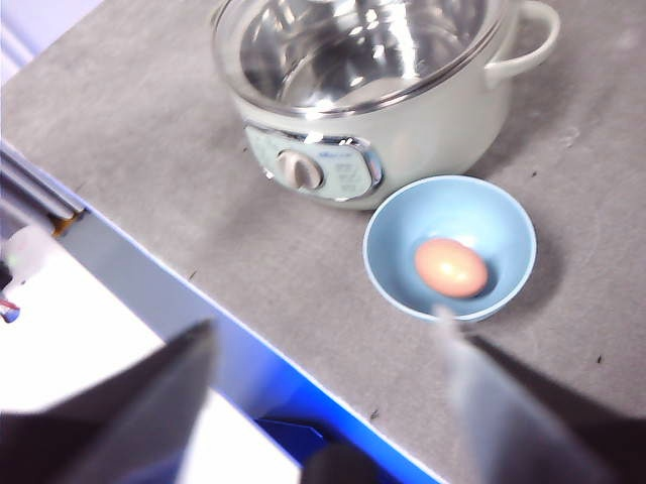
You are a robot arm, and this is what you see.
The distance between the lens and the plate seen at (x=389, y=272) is 36 centimeters.
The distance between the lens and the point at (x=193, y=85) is 59 centimeters.
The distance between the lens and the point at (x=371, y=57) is 48 centimeters.
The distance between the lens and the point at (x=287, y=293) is 40 centimeters.
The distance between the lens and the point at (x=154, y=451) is 9 centimeters.
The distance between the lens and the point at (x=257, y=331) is 39 centimeters.
